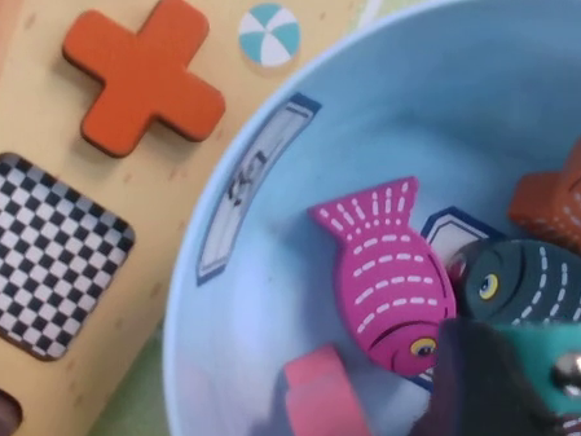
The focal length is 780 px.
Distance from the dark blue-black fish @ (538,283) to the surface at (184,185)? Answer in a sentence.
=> As the crow flies, the surface at (184,185) to the dark blue-black fish @ (538,283) is 74 mm.
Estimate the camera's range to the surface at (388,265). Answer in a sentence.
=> The distance from the camera to the surface at (388,265) comes out to 154 mm.
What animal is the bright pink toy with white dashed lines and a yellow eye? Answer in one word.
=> Fish
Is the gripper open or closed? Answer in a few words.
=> Can't tell from this view
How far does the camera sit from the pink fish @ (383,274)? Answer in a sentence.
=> The distance from the camera to the pink fish @ (383,274) comes out to 154 mm.
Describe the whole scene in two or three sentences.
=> A light blue round container holds colourful toy pieces, including a pink fish and a dark fish with white dashed markings. Outside it, on a pale yellow-orange surface, are an orange cross-shaped piece and a black and white checkered piece. A blurry dark shape and a teal piece with a shiny metal part are at the lower right.
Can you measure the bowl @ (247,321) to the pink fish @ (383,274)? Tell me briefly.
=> Straight-line distance, the bowl @ (247,321) to the pink fish @ (383,274): 30 mm.
